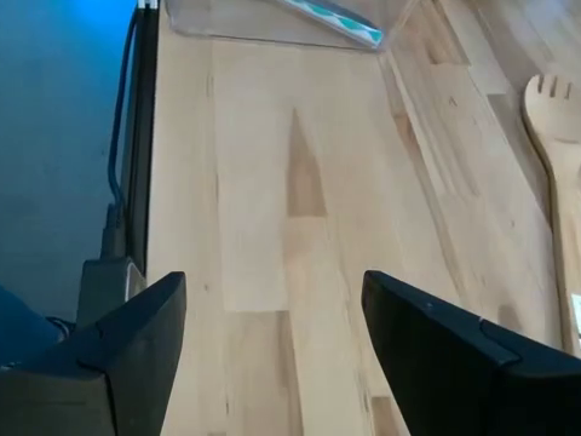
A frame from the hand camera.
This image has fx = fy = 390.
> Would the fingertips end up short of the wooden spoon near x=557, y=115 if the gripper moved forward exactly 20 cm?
Yes
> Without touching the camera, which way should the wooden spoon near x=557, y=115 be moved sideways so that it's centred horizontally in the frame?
Left
